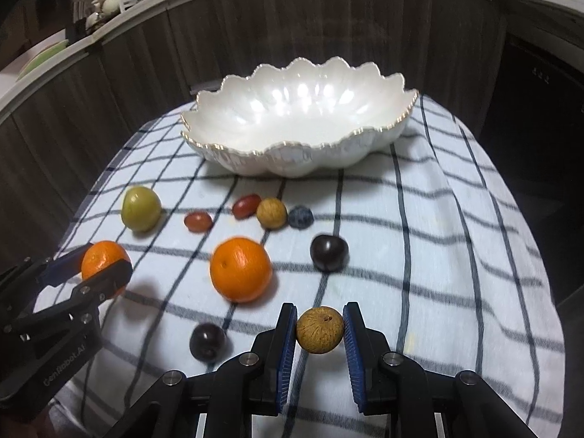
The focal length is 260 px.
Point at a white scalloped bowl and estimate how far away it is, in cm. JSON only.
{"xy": [300, 117], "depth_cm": 33.9}
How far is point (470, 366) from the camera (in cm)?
12.9
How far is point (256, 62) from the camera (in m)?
0.626
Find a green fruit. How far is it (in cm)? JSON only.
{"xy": [140, 210], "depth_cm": 21.1}
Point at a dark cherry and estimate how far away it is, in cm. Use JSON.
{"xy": [207, 338], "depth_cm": 14.5}
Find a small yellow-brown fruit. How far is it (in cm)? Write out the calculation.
Position in the image: (272, 214)
Opposite edges: (255, 213), (287, 213)
Size in pixels = 287 - 255 = 32 px
Actual size ≈ 2.7 cm
Distance = focal length × actual size / size in pixels = 260 × 2.7 / 32 = 21.9 cm
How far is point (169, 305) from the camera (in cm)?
18.2
